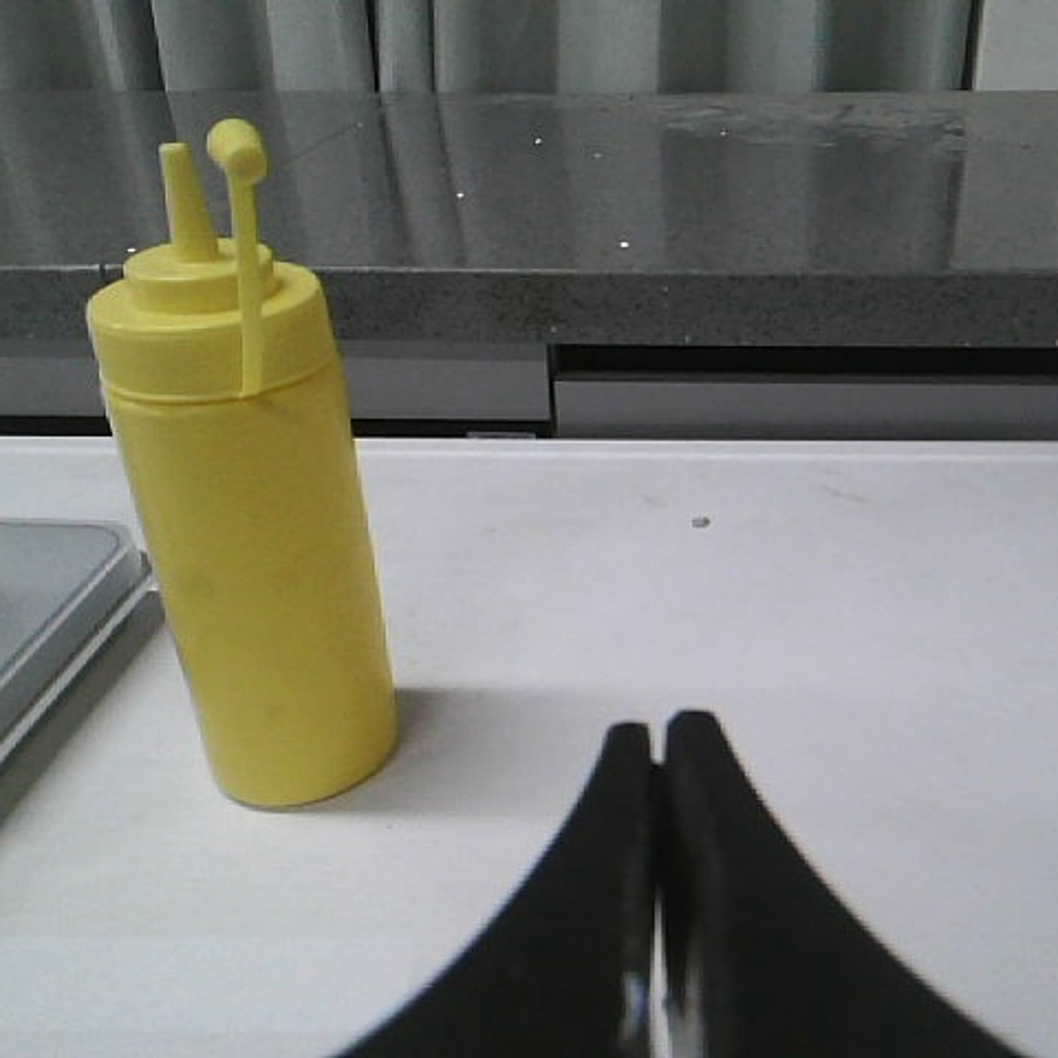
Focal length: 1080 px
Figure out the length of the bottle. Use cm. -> 19.8 centimeters
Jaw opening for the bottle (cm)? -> 6.0 centimeters
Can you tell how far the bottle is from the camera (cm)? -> 27.7 centimeters
